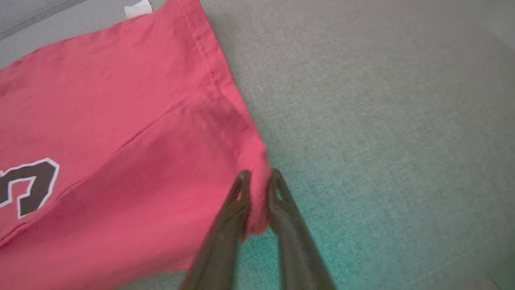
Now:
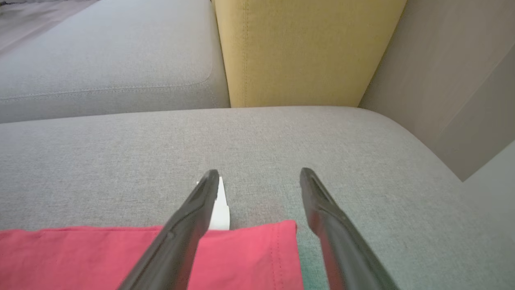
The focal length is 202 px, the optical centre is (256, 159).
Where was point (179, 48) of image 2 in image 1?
out of view
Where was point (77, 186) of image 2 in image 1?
[38, 44]
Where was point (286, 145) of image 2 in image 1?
out of view
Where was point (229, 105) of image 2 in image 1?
out of view
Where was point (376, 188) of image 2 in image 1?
out of view
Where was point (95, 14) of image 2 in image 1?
out of view
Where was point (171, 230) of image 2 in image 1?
on the gripper
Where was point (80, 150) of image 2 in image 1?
[34, 31]
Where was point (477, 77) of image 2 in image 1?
out of view
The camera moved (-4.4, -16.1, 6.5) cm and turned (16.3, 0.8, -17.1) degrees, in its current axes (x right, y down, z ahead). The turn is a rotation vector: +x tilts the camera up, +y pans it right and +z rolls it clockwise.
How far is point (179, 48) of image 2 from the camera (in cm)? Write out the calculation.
Match in image 1: out of view, so can't triangulate
Depth by eye ≈ 49.9 cm
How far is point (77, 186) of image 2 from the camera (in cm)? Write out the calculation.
Match in image 1: (38, 44)
Lens distortion: too large to triangulate
Depth by eye ≈ 18.5 cm
